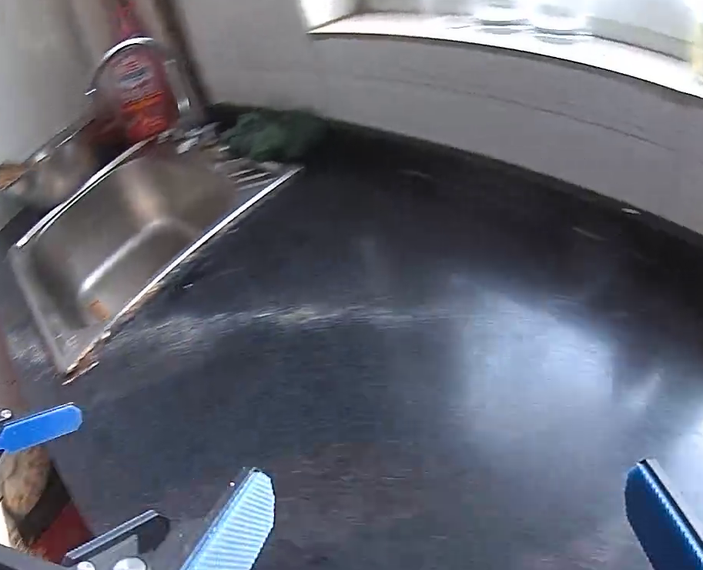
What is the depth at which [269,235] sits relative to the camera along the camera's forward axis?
1.784ft

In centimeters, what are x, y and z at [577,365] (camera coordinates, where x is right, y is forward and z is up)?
(17.6, 33.5, -6.1)

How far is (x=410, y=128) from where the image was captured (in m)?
0.547

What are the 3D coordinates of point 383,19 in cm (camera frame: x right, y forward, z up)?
(2.2, 51.8, 33.0)

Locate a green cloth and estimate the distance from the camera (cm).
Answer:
(280,136), 64.1 cm

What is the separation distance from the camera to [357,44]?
51.3 cm

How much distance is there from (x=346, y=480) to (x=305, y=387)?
3.60 inches

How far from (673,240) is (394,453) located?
0.315 m

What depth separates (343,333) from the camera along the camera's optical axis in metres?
0.413

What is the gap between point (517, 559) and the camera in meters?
0.247

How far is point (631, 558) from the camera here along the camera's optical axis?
0.223 m

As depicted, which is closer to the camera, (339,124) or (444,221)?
(444,221)

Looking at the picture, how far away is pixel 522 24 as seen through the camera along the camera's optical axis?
1.298ft

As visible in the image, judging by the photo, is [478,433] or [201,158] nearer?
[478,433]

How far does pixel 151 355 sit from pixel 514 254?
0.379 metres

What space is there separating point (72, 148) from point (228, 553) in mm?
918

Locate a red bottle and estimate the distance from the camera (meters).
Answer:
(138, 90), 0.829 meters

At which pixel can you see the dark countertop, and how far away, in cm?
(419, 378), 36.2 cm

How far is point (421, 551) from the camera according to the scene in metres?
0.268

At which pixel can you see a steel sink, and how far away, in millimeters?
(126, 240), 919 millimeters
